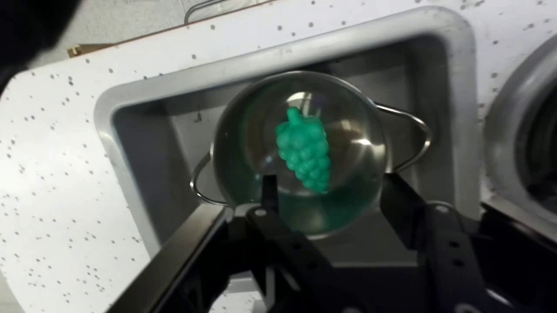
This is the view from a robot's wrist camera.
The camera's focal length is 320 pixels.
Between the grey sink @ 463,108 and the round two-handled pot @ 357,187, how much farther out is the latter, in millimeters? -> 54 millimeters farther.
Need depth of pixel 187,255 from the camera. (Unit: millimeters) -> Roughly 97 millimeters.
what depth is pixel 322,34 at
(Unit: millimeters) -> About 188 millimeters.
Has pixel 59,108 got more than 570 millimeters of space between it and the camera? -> no
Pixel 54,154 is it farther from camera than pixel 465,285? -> yes
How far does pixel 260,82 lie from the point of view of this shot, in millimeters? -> Estimated at 211 millimeters.
